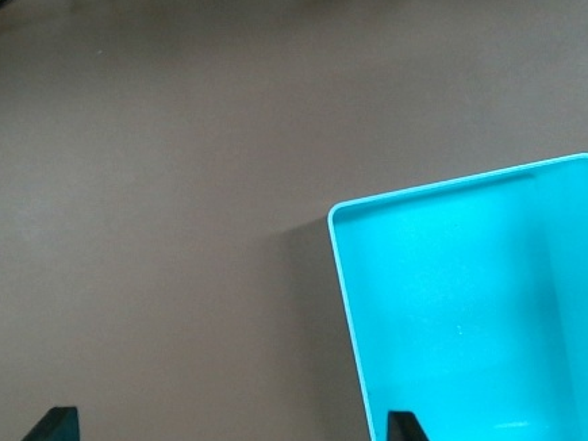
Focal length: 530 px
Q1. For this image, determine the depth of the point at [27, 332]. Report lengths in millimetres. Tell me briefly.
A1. The depth of the point at [27, 332] is 563 mm.

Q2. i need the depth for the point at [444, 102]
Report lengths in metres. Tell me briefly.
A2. Seen from the camera, the point at [444, 102] lies at a depth of 0.564 m.

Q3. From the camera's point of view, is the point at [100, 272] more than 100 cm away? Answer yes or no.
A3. No

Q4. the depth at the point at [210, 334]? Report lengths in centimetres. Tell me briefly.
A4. Looking through the camera, the point at [210, 334] is about 56.4 cm away.

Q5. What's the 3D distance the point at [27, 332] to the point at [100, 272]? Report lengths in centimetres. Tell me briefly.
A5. The estimated distance from the point at [100, 272] to the point at [27, 332] is 10.7 cm.

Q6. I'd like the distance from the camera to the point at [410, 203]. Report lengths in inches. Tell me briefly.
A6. In camera coordinates, the point at [410, 203] has a depth of 22.1 in.

